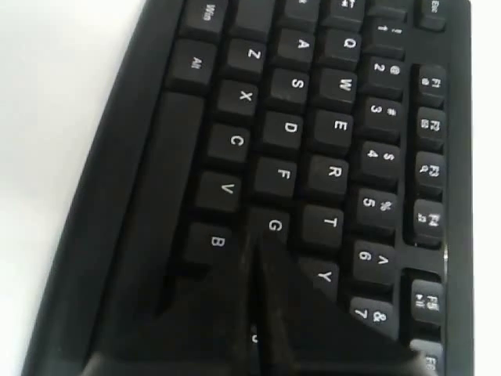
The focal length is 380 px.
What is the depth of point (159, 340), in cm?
5.8
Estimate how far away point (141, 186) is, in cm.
13.5
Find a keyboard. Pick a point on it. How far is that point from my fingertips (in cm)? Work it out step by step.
Where the fingertips would meet: at (255, 280), depth ≈ 12.0 cm
Keyboard: at (307, 123), depth ≈ 14.8 cm
Ahead = object depth - fingertip depth = 14.8 - 12.0 = 2.8 cm
Right of the fingertips ≈ 2.0 cm
Down from the fingertips ≈ -5.2 cm
Straight-line distance = sqrt(ahead^2 + right^2 + down^2) = sqrt(2.8^2 + 2.0^2 + (-5.2)^2) = 6.2 cm
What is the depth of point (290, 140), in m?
0.144
